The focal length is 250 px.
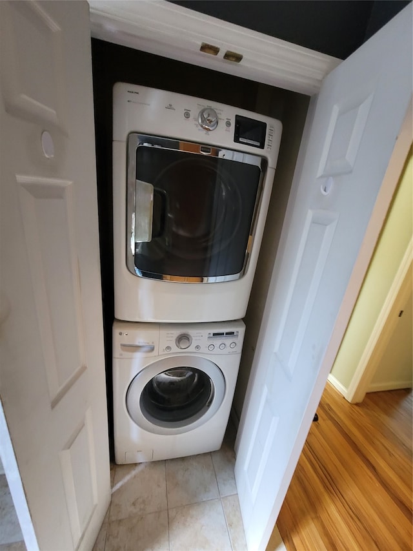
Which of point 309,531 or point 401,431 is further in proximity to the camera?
point 401,431

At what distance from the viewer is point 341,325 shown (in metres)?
0.61

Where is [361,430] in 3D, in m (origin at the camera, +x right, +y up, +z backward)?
(1.08, -1.08, -1.73)

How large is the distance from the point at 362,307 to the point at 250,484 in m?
1.43

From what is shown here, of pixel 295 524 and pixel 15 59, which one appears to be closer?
pixel 15 59

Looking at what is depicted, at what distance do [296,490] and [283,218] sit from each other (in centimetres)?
140

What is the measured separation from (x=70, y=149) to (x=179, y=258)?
479 millimetres

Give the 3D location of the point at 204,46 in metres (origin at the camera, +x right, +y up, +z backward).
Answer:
(0.00, 0.64, -0.69)

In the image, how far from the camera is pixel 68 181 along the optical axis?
1.96 ft

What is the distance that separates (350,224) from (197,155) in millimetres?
524

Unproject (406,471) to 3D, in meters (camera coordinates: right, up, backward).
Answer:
(1.20, -1.18, -1.49)

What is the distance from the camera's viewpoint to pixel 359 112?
1.91 feet

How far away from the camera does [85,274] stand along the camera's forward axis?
0.71 meters

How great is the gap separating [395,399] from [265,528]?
70.2 inches

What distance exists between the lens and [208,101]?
2.59 feet

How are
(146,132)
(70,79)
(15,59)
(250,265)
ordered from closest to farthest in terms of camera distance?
(15,59) → (70,79) → (146,132) → (250,265)

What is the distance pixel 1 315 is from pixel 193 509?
1297mm

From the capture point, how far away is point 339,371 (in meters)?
2.06

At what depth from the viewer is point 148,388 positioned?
3.94 ft

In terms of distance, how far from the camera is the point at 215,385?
46.7 inches

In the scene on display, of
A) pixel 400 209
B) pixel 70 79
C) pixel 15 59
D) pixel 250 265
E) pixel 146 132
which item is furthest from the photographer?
pixel 400 209

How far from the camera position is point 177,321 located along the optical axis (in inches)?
41.0

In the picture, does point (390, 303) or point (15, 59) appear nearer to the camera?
point (15, 59)
